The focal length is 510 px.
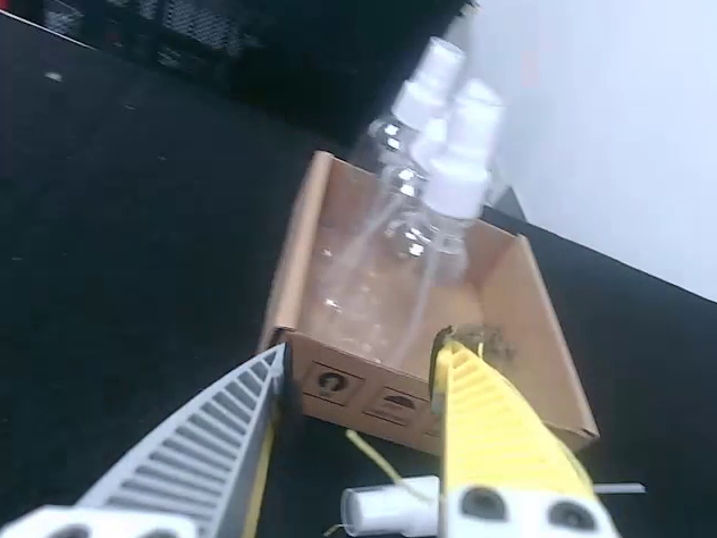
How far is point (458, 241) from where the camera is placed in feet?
0.699

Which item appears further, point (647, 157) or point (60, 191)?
point (647, 157)

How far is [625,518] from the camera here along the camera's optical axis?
284mm

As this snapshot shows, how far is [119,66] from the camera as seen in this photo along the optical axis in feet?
1.196

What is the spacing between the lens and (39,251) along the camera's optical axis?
0.775ft

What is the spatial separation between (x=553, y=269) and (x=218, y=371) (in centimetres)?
31.3

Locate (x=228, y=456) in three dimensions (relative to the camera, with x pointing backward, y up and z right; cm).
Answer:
(-8.6, -3.1, -2.2)

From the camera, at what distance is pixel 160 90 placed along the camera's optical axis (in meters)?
0.366

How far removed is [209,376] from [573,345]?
266mm

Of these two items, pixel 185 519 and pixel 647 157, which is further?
pixel 647 157

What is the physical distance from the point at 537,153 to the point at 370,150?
787 mm

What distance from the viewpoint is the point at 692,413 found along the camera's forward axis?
384mm

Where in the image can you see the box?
(516, 326)

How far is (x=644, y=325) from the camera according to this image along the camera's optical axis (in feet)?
1.464

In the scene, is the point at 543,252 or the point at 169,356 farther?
the point at 543,252

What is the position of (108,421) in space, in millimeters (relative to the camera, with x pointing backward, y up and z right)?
(-199, -59, -97)

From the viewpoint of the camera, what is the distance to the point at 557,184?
3.071ft

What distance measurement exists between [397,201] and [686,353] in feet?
1.101
